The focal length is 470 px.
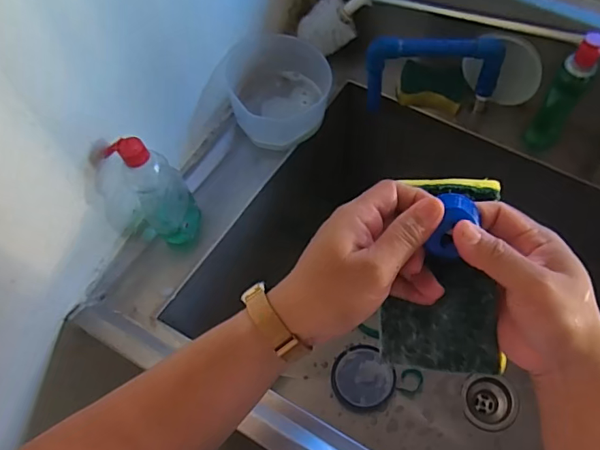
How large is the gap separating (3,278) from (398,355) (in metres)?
0.38

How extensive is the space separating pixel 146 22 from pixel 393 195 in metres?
0.37

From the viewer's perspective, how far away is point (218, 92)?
0.67 meters

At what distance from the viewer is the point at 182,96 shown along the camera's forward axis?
0.62 m

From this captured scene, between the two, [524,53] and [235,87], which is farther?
[235,87]

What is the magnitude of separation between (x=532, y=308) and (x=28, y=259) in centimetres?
46.8

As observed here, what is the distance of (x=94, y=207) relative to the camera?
0.55 m

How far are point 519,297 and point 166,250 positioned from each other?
0.48m

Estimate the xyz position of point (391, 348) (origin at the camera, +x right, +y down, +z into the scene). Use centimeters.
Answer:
(7.2, 9.6, 34.8)

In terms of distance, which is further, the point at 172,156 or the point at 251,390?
the point at 172,156

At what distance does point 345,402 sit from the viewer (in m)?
0.85

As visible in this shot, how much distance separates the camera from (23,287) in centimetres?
50.1

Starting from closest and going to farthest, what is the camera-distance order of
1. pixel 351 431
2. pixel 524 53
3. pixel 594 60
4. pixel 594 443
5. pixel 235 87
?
pixel 594 443 < pixel 594 60 < pixel 524 53 < pixel 235 87 < pixel 351 431

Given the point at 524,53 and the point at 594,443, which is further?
the point at 524,53

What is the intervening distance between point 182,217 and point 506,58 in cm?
48.3

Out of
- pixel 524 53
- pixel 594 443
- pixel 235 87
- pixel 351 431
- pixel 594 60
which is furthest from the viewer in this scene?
pixel 351 431

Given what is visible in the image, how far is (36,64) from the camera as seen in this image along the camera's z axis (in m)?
0.44

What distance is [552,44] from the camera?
601mm

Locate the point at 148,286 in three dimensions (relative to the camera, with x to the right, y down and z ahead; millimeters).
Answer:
(-186, 80, 607)

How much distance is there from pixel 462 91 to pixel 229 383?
1.928 ft

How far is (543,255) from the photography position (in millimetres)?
280

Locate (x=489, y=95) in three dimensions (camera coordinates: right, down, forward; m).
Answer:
(0.273, -0.183, 0.667)

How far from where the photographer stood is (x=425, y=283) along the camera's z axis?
30.6 centimetres
